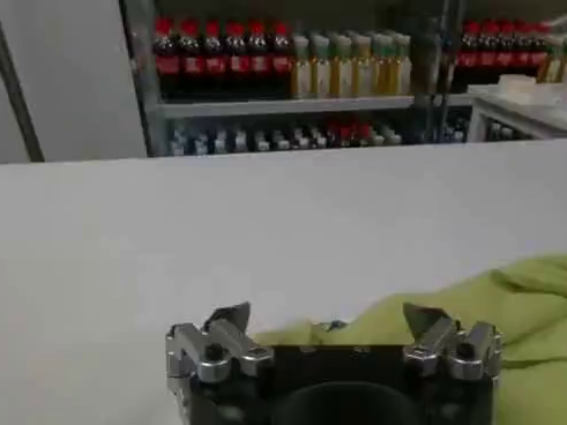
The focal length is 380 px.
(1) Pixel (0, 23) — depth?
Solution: approx. 159.4 centimeters
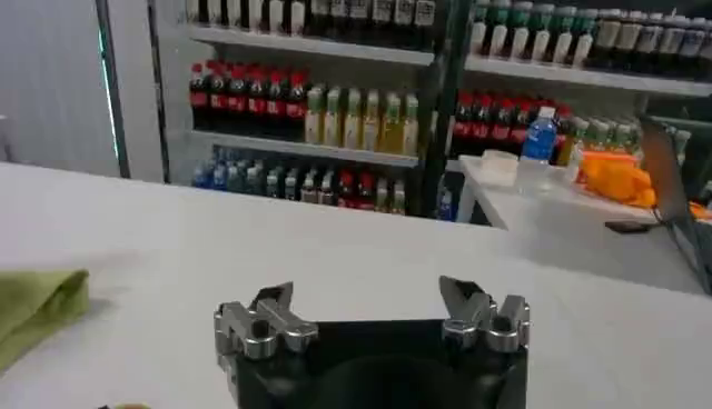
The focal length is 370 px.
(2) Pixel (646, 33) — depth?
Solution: approx. 122.0 centimeters
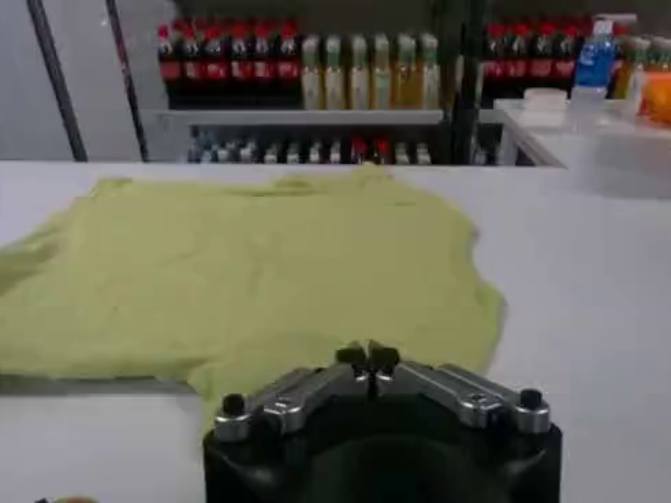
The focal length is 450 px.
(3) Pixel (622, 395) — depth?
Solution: approx. 30.0 centimeters
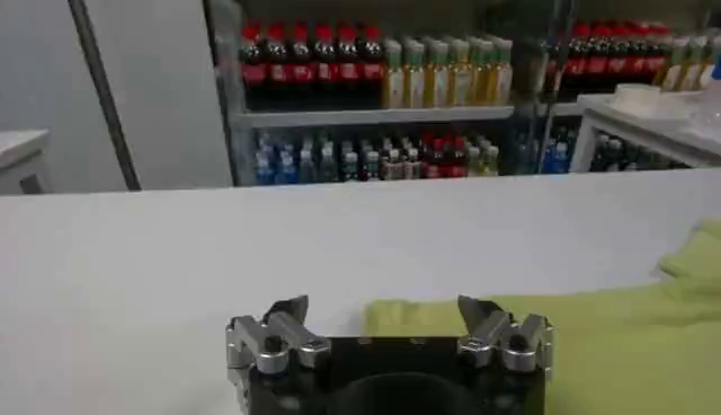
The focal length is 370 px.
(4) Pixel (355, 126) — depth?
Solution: approx. 141.1 centimeters
